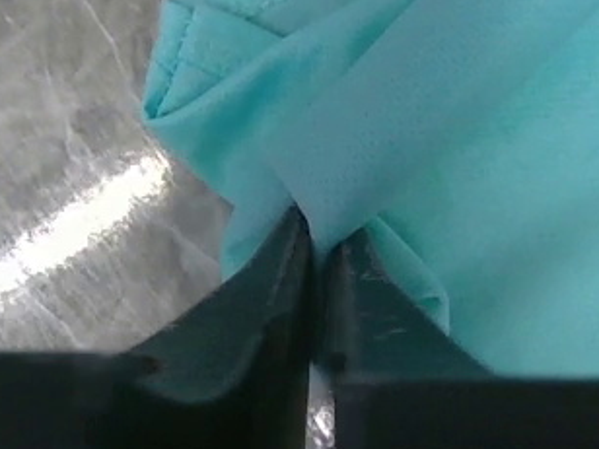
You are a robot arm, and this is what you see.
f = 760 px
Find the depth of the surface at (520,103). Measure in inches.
6.9
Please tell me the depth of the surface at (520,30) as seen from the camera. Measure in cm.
13.3
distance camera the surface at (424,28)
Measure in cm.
13.7
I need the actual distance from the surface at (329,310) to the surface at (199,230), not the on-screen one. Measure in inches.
3.8
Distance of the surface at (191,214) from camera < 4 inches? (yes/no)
No
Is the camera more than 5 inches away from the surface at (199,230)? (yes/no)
Yes
